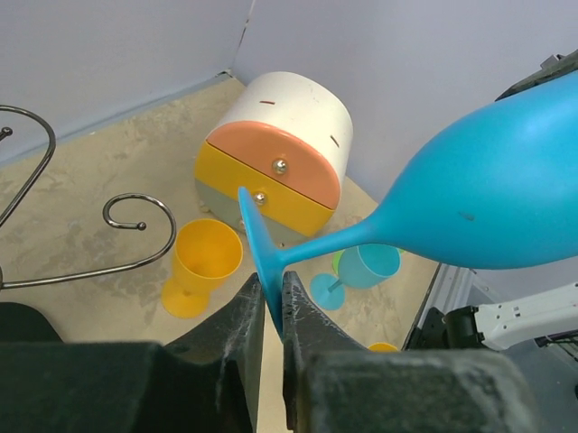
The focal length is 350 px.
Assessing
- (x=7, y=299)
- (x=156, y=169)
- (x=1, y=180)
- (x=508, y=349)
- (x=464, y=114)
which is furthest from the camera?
(x=508, y=349)

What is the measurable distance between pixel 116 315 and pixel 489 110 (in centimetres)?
51.7

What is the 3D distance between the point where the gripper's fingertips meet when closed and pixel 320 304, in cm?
51.9

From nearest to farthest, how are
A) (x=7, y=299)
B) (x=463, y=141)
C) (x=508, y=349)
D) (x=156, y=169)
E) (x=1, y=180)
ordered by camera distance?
1. (x=463, y=141)
2. (x=7, y=299)
3. (x=1, y=180)
4. (x=156, y=169)
5. (x=508, y=349)

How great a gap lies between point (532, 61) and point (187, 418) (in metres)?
0.77

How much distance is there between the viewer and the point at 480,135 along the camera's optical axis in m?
0.14

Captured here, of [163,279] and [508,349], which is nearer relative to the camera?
[163,279]

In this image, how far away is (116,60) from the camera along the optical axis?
2.006 feet

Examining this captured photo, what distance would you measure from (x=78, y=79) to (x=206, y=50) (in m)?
0.32

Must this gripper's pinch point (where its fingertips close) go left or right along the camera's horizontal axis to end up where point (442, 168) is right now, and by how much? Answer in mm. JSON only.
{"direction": "right", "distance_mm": 71}

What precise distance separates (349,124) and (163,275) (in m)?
0.40

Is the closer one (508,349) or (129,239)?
(129,239)

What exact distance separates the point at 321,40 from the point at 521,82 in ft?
2.25

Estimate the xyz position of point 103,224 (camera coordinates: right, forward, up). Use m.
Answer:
(-0.305, 0.560, -0.007)

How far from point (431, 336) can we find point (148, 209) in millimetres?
576

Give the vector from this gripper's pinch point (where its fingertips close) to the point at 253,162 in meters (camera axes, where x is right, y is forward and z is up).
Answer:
(-0.050, 0.365, 0.108)

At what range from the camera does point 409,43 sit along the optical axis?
693 mm

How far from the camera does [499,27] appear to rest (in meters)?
0.60

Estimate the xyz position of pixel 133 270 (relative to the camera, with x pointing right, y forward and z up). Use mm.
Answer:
(-248, 540, -78)

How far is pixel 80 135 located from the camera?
0.63 m

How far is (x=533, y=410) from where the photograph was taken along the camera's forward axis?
0.03 meters

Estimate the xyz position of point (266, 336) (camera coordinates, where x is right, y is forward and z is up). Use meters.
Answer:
(-0.044, 0.576, -0.193)

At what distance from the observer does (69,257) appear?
1.679ft

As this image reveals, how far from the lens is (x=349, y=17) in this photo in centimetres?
72.6

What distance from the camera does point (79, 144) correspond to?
61.9 centimetres

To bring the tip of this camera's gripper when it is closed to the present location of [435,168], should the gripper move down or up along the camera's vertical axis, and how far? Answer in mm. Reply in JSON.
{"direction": "up", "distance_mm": 47}

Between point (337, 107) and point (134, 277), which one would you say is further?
point (337, 107)
